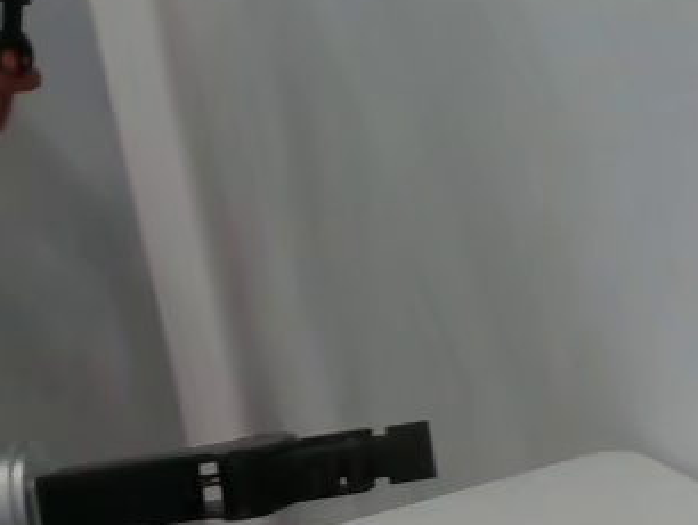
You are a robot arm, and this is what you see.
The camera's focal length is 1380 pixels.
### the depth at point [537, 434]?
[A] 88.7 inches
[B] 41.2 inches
[B]

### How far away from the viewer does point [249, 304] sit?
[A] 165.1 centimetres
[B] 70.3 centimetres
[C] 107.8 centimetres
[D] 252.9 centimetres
[A]

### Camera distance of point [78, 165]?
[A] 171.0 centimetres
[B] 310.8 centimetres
[A]

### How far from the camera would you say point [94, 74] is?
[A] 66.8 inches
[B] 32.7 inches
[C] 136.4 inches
[A]

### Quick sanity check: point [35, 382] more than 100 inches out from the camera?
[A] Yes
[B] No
[B]

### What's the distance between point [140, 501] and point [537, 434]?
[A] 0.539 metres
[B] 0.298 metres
[A]

